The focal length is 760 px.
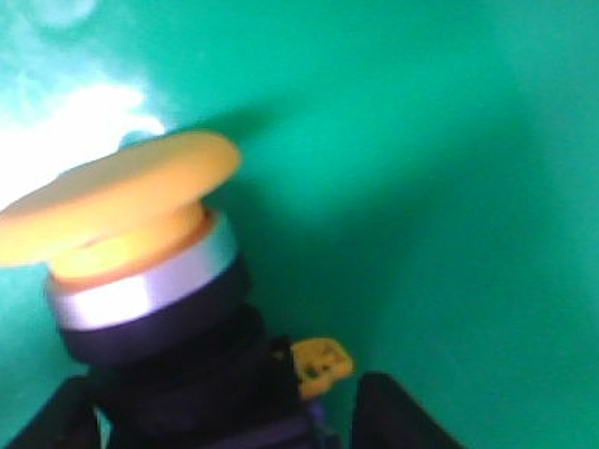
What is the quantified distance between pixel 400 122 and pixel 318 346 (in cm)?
4.0

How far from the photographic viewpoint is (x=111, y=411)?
4.00 inches

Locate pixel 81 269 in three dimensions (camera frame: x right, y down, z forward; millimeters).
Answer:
(-30, 6, 103)

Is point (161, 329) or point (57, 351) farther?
point (57, 351)

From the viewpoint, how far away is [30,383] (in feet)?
0.421

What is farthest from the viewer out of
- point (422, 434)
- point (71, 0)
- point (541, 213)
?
point (541, 213)

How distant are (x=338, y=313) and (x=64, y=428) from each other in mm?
55

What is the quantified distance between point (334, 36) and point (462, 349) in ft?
0.196

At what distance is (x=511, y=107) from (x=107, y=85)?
0.067 meters

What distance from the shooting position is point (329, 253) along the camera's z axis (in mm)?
132

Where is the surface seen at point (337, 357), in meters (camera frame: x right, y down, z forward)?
(0.006, 0.023, 0.131)

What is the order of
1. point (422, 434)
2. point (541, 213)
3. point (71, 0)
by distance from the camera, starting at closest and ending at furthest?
point (422, 434) → point (71, 0) → point (541, 213)

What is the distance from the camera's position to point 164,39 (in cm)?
11.9

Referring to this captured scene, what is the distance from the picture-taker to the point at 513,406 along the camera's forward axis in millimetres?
144

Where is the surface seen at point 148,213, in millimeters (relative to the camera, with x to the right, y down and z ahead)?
(-20, -1, 100)

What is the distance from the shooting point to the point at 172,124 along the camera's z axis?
122 mm

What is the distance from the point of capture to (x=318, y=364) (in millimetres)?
126

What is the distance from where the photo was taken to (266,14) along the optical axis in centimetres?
12.1

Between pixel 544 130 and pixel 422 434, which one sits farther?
pixel 544 130

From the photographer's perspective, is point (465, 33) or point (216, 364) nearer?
point (216, 364)

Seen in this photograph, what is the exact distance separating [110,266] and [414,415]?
4.5 cm

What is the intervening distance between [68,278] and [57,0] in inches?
1.73

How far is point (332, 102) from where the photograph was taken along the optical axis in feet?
0.413
